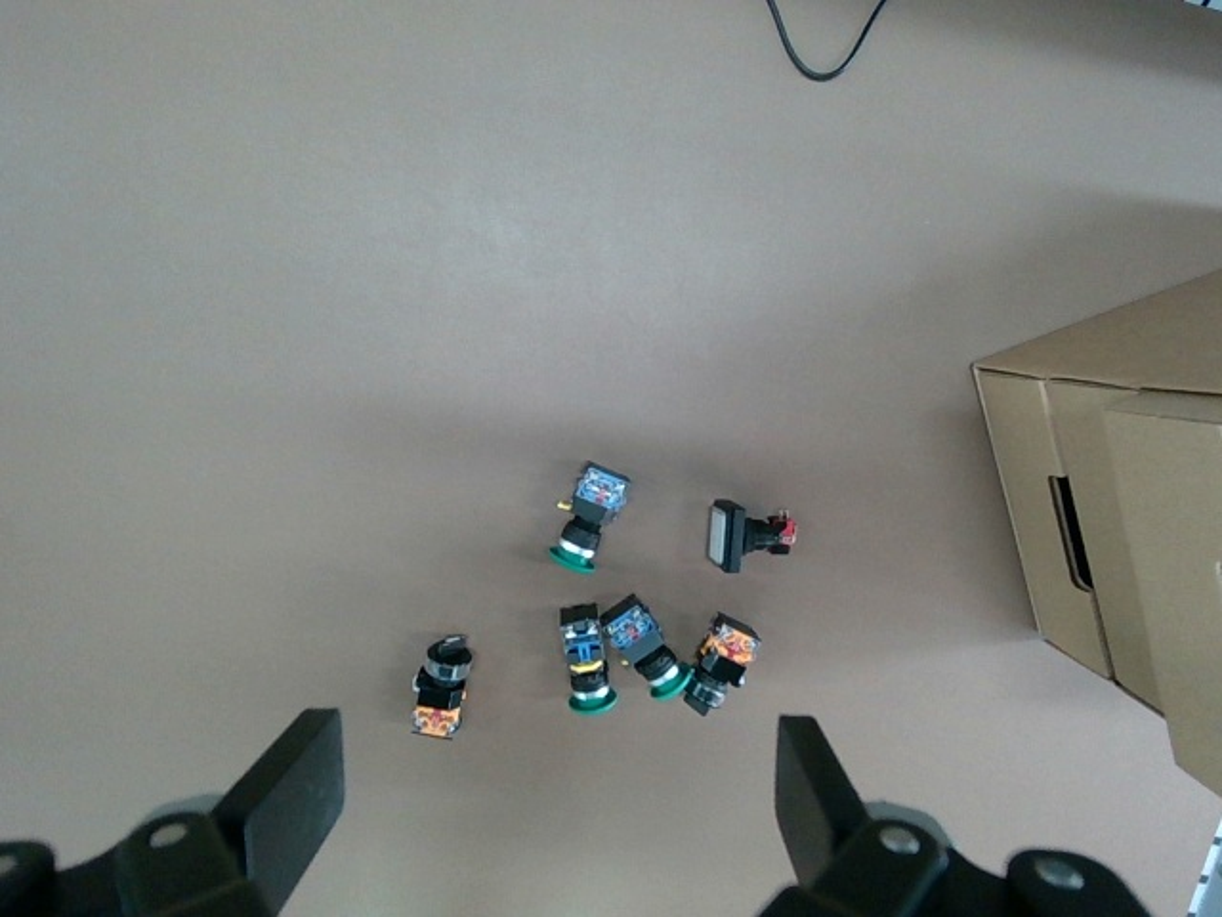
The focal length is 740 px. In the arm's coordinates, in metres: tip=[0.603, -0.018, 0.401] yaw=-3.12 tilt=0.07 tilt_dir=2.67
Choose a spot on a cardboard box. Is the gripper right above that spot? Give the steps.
Cardboard box: pixel (1079, 425)
Going straight down, the gripper lands at: (562, 461)
Error right in the picture ≈ 0.327 m
Error up in the picture ≈ 0.032 m
Picture right, in the arm's axes = (cos(yaw), sin(yaw)) = (cos(-3.12), sin(-3.12)) = (-1.000, -0.022)
Picture up, in the arm's axes = (-sin(yaw), cos(yaw)) = (0.022, -1.000)
Move = error right · picture right + error up · picture up = 0.327 · (-1.000, -0.022) + 0.032 · (0.022, -1.000) = (-0.326, -0.039) m
New position = tip + move = (0.603, -0.018) + (-0.326, -0.039) = (0.277, -0.057) m
Distance to move = √((-0.326)² + (-0.039)²) = 0.328 m
Lined up (within 0.02 m)? 0.328 ≥ 0.02, so no
